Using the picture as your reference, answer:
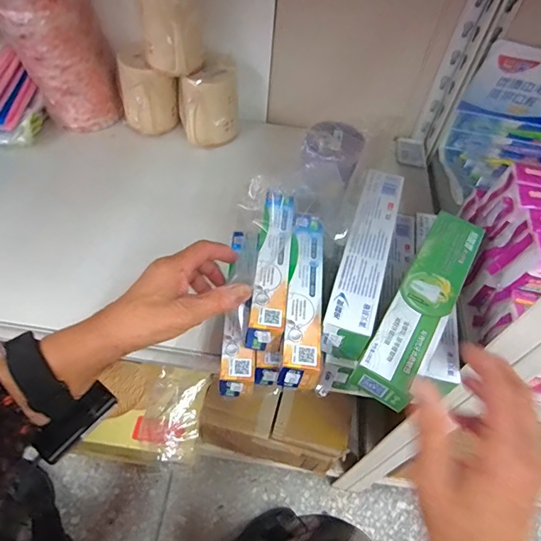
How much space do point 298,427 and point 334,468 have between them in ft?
0.538

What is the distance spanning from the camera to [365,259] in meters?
0.419

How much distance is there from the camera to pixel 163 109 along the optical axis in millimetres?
643

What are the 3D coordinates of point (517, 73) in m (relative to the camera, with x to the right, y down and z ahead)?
(0.353, -0.282, 0.594)

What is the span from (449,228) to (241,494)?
2.473ft

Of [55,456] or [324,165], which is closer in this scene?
[55,456]

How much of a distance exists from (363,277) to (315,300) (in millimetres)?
52

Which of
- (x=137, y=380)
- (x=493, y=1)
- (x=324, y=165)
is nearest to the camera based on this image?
(x=324, y=165)

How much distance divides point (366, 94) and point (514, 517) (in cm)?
60.4

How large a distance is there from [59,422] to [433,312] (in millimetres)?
339

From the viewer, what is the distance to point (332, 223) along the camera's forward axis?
46.0 cm

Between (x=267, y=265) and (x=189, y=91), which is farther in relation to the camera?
(x=189, y=91)

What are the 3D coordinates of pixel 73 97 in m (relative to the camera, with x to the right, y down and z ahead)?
(-0.292, -0.256, 0.616)

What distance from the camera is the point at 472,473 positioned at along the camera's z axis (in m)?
0.258

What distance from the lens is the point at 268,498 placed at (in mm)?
915

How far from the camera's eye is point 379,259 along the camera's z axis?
42.1 centimetres

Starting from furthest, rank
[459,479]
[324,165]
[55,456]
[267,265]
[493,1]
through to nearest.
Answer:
[493,1] → [324,165] → [267,265] → [55,456] → [459,479]

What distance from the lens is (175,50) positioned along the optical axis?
1.756 feet

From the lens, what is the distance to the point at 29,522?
2.261 ft

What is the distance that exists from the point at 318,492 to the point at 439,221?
28.33 inches

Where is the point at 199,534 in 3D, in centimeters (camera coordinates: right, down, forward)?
(-14.8, 54.7, 86.0)

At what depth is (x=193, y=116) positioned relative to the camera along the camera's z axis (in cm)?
60.0

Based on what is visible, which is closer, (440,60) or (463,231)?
(463,231)
